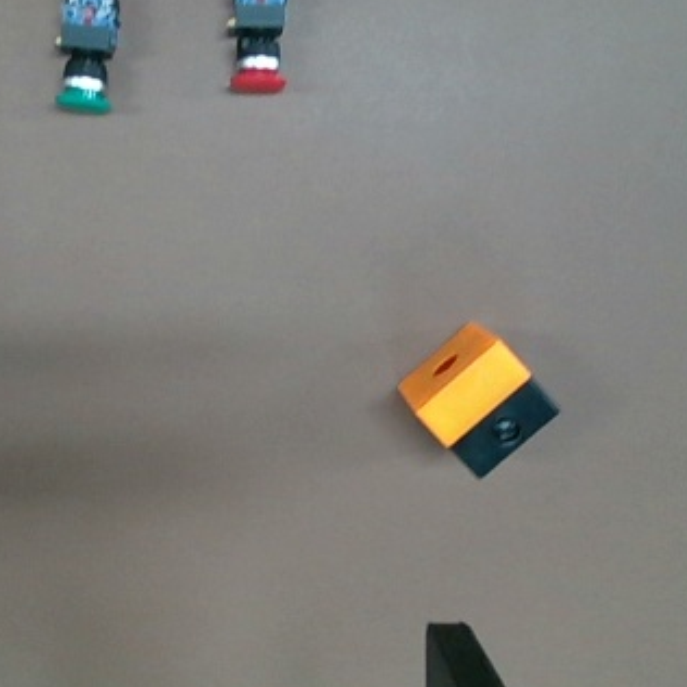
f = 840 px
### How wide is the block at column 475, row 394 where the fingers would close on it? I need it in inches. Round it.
Roughly 3in.

